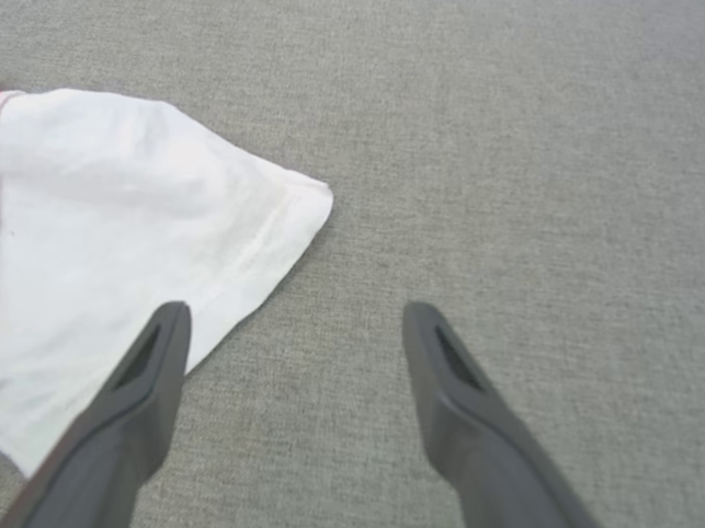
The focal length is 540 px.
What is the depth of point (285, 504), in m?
0.154
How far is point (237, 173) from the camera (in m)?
0.196
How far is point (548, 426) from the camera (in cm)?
16.4
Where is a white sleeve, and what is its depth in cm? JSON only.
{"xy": [148, 217], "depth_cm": 19.3}
